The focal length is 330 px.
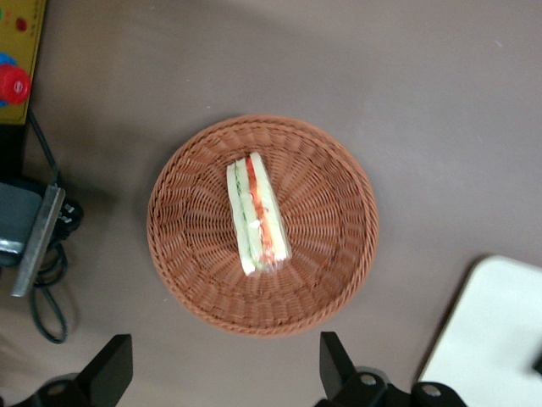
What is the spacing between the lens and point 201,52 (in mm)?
422

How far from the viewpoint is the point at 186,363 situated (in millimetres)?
521

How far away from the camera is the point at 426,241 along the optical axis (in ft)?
1.573

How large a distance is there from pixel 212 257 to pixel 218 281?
0.129 feet

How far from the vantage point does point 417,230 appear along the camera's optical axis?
47.6 cm

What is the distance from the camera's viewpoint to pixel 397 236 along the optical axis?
1.566ft

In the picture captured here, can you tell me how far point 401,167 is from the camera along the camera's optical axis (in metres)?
0.456

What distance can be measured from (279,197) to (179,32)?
0.812 feet

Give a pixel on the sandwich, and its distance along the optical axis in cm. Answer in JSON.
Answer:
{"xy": [257, 215], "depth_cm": 36.8}

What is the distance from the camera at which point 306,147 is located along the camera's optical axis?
16.32 inches

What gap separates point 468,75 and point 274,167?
0.931 feet

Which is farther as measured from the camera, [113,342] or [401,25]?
[401,25]

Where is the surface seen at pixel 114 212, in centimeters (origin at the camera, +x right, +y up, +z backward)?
(-22.6, -0.7, -46.6)

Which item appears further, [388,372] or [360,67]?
[388,372]

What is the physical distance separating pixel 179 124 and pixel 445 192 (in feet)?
1.253

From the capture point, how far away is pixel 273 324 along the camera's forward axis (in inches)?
17.86

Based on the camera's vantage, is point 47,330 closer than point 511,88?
No

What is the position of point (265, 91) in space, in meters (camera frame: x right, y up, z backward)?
(-0.010, 0.153, -0.433)

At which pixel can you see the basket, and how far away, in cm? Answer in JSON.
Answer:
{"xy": [186, 253], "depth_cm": 46.2}
